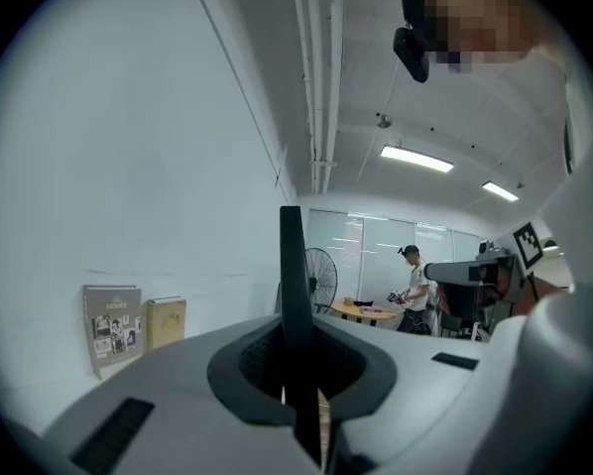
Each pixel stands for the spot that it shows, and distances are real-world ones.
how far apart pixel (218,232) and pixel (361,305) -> Around 2.27 meters
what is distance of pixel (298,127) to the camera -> Around 2.27 meters
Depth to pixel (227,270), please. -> Around 0.90 meters
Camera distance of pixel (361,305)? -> Around 2.13 meters
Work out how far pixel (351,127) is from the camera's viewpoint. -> Around 2.31 meters
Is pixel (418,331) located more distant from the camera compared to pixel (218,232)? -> Yes
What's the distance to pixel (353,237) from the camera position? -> Around 2.87 meters
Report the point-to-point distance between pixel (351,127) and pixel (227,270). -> Around 3.03 meters
